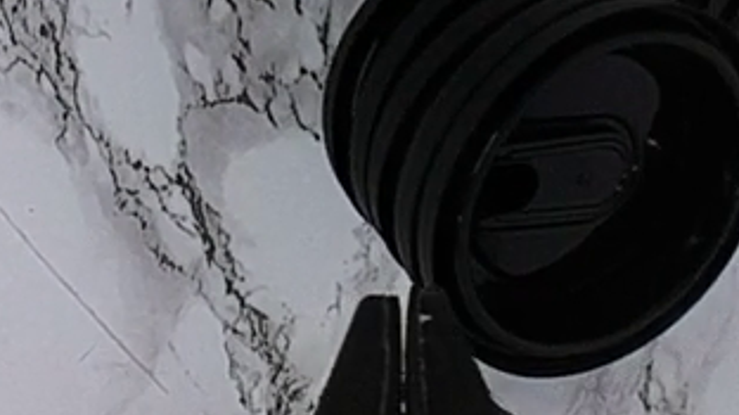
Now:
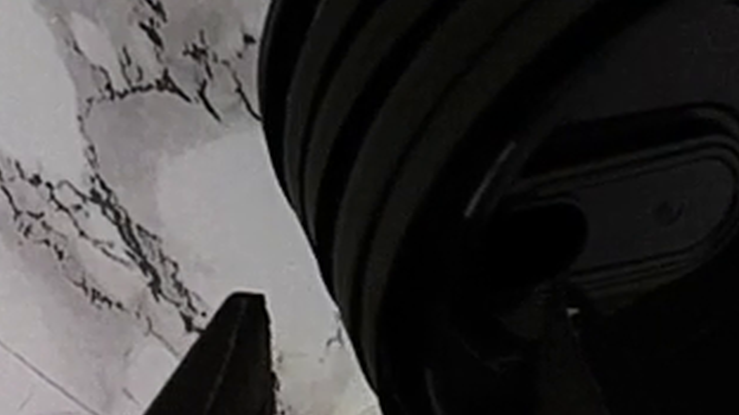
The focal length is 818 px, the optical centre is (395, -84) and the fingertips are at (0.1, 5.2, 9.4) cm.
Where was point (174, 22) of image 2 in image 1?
[255, 55]
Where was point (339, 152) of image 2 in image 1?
[399, 138]
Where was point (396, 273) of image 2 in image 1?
[442, 207]
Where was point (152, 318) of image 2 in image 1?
[203, 281]
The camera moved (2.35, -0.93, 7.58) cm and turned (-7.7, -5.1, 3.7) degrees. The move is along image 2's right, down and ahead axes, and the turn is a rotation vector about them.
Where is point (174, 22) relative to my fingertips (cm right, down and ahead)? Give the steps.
Match in image 1: (255, 55)
Lens distortion: small
With the camera's turn undone = (255, 55) rotated by (7.7, 5.1, -3.7) degrees = (336, -51)
Shift in x = 336 - 174 = 162 px
Pixels from centre = 336 - 395 = -59 px
Depth = (focal length * move right - pixels from centre * move ahead) / shift = (818 * 2.35 - (-59) * 7.58) / 162 = (1922.3 - (-447.22)) / 162 = 2369.52 / 162 = 14.6 cm
Right of the camera ~ -4.1 cm
Down from the camera ~ 2.0 cm
Offset = (right, down, depth) - fingertips = (-4.1, 2.0, 14.6) - (0.1, 5.2, 9.4) = (-4.2, -3.2, 5.2) cm
Is that point where the fingertips would close? no
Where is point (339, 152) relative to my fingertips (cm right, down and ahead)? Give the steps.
Match in image 1: (399, 138)
Lens distortion: small
With the camera's turn undone = (399, 138) rotated by (7.7, 5.1, -3.7) degrees = (482, 21)
Shift in x = 482 - 339 = 143 px
Pixels from centre = 482 - 395 = 87 px
Depth = (focal length * move right - pixels from centre * move ahead) / shift = (818 * 2.35 - 87 * 7.58) / 143 = (1922.3 - 659.46) / 143 = 1262.84 / 143 = 8.8 cm
Right of the camera = (x - centre x) * depth / focal length = (339 - 395) * 8.8 / 818 = -0.6 cm
Down from the camera = (y - centre y) * depth / focal length = (152 - (-84)) * 8.8 / 818 = 2.5 cm
Offset = (right, down, depth) - fingertips = (-0.6, 2.5, 8.8) - (0.1, 5.2, 9.4) = (-0.7, -2.7, -0.6) cm
Is that point where the fingertips would close? no
